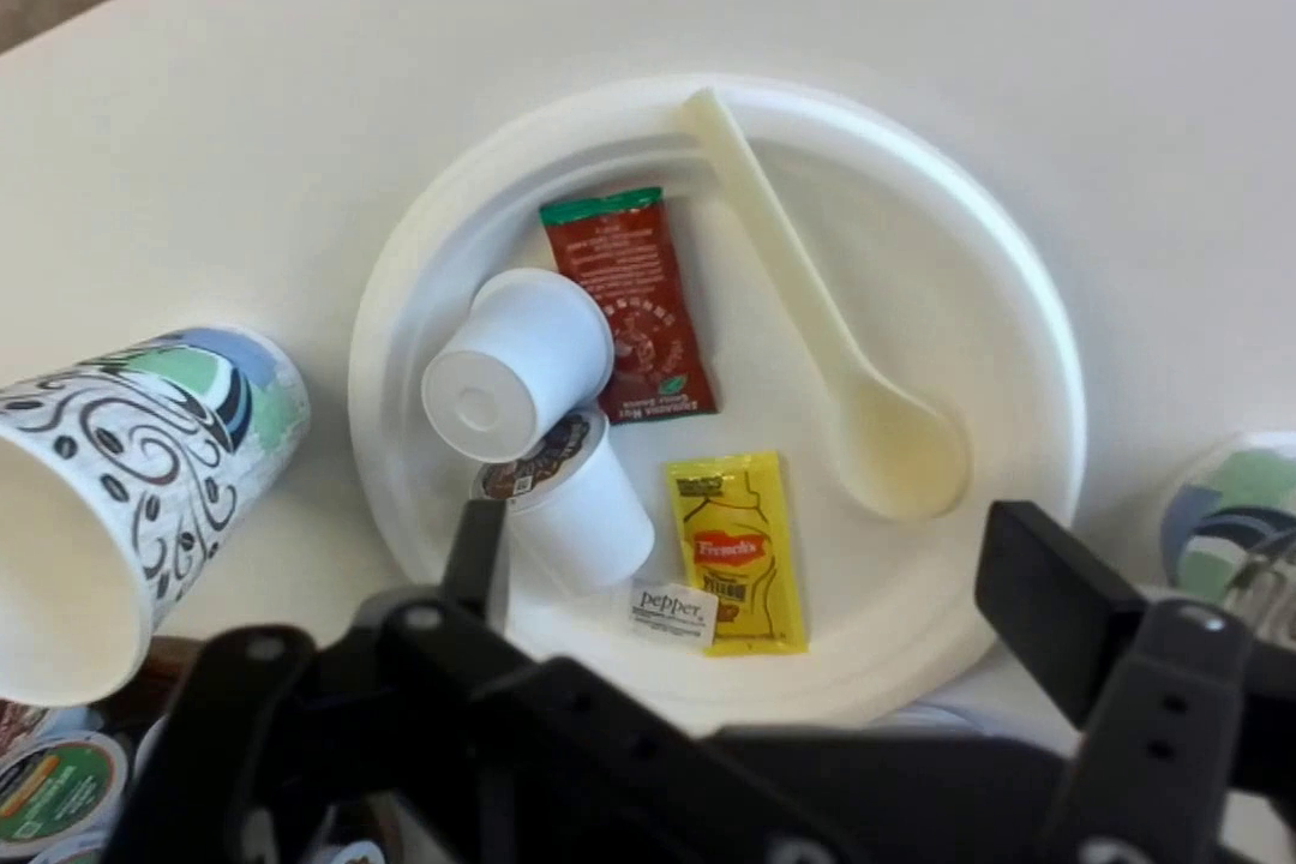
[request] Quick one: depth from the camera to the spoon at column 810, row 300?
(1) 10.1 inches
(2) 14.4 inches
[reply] 1
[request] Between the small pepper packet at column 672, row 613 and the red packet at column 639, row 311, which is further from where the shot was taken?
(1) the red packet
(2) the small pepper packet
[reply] 2
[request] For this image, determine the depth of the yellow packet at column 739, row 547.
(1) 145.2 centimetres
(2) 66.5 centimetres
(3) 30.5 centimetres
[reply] 3
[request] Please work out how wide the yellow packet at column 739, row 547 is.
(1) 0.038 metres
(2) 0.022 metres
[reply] 1
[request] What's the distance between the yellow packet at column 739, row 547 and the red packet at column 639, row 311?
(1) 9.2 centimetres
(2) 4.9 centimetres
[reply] 1
